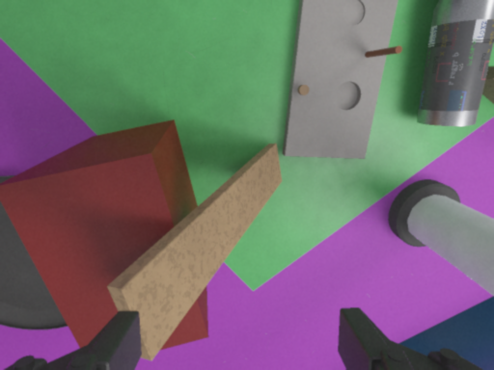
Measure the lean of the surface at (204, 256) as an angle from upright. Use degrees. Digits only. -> 32
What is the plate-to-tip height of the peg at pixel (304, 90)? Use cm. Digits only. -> 0.7
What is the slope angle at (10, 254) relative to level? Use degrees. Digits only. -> 0
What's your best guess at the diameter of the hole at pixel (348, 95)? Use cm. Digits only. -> 3.0
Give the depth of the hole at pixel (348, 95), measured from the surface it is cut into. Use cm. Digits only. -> 0.8
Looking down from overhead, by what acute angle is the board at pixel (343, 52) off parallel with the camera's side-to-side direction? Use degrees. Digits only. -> 86
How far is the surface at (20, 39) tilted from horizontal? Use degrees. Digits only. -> 0
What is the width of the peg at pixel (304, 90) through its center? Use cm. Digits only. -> 1.0
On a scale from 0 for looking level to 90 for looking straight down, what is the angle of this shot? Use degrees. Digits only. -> 69
